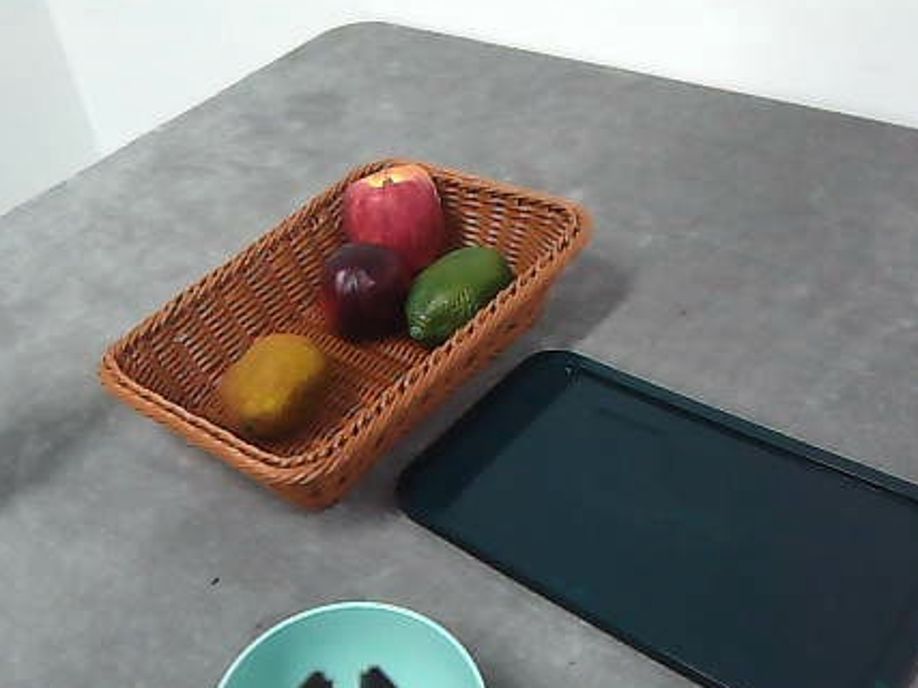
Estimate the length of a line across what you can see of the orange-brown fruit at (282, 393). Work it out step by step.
Real size ≈ 5.5 cm
Opposite edges: (243, 354), (308, 419)
Apparent size = sqrt((308 - 243)^2 + (419 - 354)^2) = 92 px
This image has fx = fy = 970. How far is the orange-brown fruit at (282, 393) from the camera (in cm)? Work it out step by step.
Depth = focal length * real size / apparent size = 970 * 5.5 / 92 = 58.0 cm
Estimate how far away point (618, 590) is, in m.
0.486
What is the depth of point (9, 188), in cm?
149.2
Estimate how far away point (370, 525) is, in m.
0.545
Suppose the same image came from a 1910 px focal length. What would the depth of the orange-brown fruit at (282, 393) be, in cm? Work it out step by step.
Depth = focal length * real size / apparent size = 1910 * 5.5 / 92 = 114.2 cm
